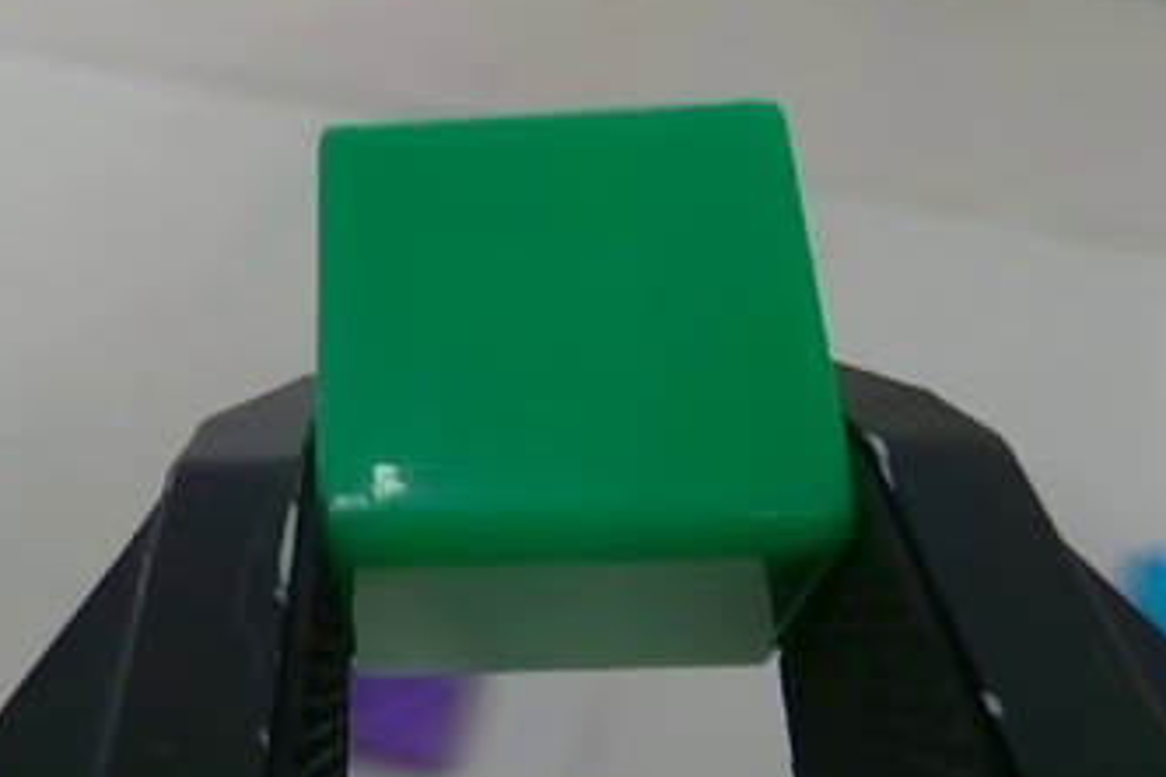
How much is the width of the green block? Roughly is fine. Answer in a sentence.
A gripper closing on the green block needs an opening of about 3 centimetres.
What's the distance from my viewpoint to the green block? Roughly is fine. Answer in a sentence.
Seen from the camera, the green block lies at a depth of 8 centimetres.
